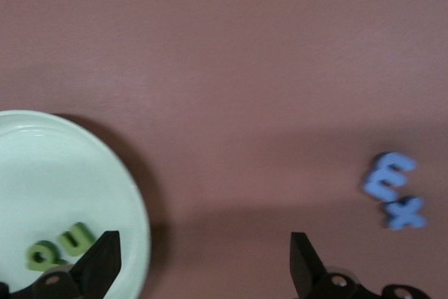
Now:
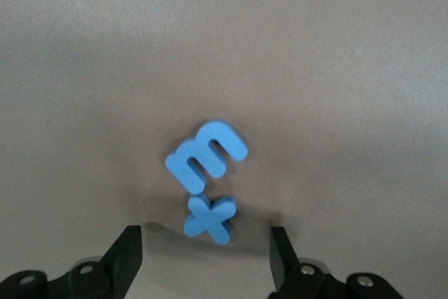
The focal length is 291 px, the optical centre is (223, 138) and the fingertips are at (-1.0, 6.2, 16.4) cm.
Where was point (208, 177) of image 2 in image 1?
[395, 187]
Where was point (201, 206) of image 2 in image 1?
[396, 208]
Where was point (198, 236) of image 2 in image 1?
[401, 227]
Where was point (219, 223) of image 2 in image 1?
[415, 213]
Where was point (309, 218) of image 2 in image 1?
out of view
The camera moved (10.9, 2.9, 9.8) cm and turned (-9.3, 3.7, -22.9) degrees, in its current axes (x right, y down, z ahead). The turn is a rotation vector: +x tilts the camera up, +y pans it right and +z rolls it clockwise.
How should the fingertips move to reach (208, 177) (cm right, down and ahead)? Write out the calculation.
In image 1: (395, 187)
Lens distortion: small
Corrected for the turn = (395, 187) rotated by (9.3, -3.7, 22.9) degrees = (345, 195)
Shift in x = 345 - 208 = 137 px
Pixels from centre = 345 - 223 = 122 px
Depth = (focal length * move right - pixels from centre * move ahead) / shift = (291 * 10.9 - 122 * 9.8) / 137 = (3171.9 - 1195.6) / 137 = 1976.3 / 137 = 14.4 cm
Right of the camera = (x - centre x) * depth / focal length = (208 - 223) * 14.4 / 291 = -0.7 cm
Down from the camera = (y - centre y) * depth / focal length = (177 - 138) * 14.4 / 291 = 1.9 cm
From the fingertips = (right, down, depth) - fingertips = (-0.7, 1.9, 14.4) - (-1.0, 6.2, 16.4) = (0.3, -4.3, -2.0) cm
Between the fingers? no
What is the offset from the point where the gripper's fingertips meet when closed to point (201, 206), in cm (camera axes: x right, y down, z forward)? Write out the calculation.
In image 1: (396, 208)
Lens distortion: small
Corrected for the turn = (396, 208) rotated by (9.3, -3.7, 22.9) degrees = (337, 213)
Shift in x = 337 - 201 = 136 px
Pixels from centre = 337 - 223 = 114 px
Depth = (focal length * move right - pixels from centre * move ahead) / shift = (291 * 10.9 - 114 * 9.8) / 136 = (3171.9 - 1117.2) / 136 = 2054.7 / 136 = 15.1 cm
Right of the camera = (x - centre x) * depth / focal length = (201 - 223) * 15.1 / 291 = -1.1 cm
Down from the camera = (y - centre y) * depth / focal length = (206 - 138) * 15.1 / 291 = 3.5 cm
From the fingertips = (right, down, depth) - fingertips = (-1.1, 3.5, 15.1) - (-1.0, 6.2, 16.4) = (-0.1, -2.7, -1.3) cm
Between the fingers? no
